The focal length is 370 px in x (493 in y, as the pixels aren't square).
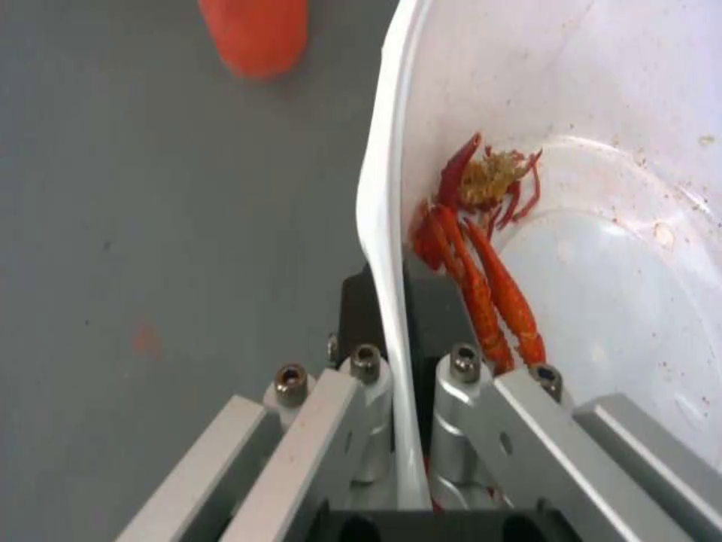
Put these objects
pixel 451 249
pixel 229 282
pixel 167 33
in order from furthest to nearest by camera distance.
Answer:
pixel 167 33, pixel 229 282, pixel 451 249

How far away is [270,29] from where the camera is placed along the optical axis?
0.627 feet

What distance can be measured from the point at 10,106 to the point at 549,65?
28.4cm

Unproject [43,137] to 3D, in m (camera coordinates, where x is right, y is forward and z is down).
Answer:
(-0.173, 0.195, -0.054)

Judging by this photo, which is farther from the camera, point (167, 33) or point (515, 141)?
point (167, 33)

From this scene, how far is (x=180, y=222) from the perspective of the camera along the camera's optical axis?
184 millimetres

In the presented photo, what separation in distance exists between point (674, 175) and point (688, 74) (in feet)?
0.113

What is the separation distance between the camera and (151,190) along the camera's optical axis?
189 millimetres

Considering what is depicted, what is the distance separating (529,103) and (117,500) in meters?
0.225

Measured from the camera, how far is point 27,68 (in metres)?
0.208

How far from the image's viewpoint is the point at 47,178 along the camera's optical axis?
7.42 inches

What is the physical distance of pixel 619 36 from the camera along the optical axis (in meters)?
0.160

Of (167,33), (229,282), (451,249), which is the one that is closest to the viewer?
(451,249)

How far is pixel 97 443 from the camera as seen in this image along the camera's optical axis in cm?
15.4

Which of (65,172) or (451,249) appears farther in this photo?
(65,172)

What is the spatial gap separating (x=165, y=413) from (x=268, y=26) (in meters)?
0.150

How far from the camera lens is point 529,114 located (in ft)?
0.582

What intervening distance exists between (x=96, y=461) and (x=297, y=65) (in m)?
0.179

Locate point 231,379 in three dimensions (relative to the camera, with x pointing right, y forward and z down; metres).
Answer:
(-0.059, 0.163, 0.036)

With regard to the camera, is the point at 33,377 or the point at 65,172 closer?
the point at 33,377

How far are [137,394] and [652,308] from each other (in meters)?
0.238

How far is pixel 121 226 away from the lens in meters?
0.182

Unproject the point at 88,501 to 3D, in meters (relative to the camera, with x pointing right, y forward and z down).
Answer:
(-0.112, 0.147, 0.071)
